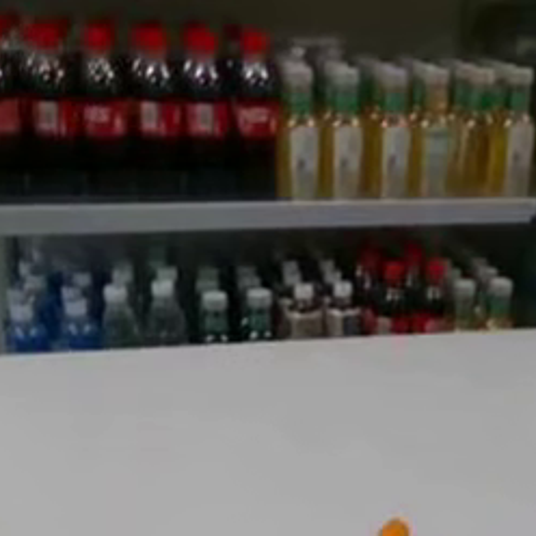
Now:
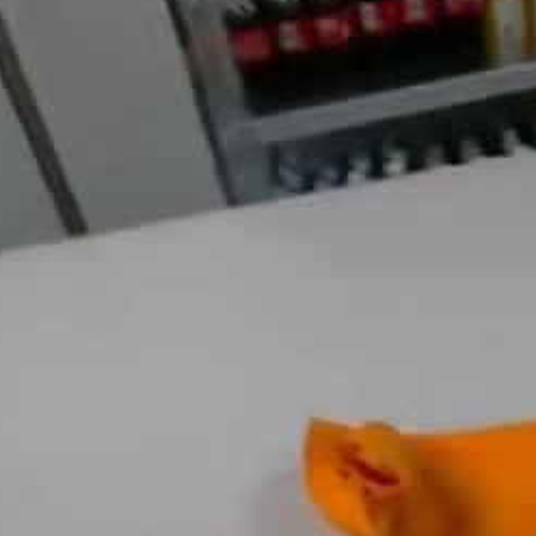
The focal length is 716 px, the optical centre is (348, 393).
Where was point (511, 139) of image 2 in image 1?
[291, 273]
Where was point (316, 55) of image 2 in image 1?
[78, 145]
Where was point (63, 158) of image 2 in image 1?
out of view
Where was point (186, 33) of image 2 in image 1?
out of view
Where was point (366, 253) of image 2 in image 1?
[146, 482]
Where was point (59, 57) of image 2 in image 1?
out of view
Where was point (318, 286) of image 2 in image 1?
out of view
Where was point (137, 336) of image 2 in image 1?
out of view
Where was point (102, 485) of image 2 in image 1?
out of view
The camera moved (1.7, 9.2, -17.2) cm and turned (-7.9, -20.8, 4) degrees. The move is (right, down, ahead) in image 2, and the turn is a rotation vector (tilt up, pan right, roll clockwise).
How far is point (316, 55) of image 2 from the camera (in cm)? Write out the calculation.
In image 1: (78, 145)
Lens distortion: small
Corrected for the turn = (78, 145) rotated by (7.9, 20.8, -4) degrees = (324, 61)
Parallax in x = 324 - 316 = 8 px, too small to triangulate
Estimated depth ≈ 118.9 cm
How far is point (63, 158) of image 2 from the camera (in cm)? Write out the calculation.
In image 1: out of view, so can't triangulate
Estimated depth ≈ 187.1 cm
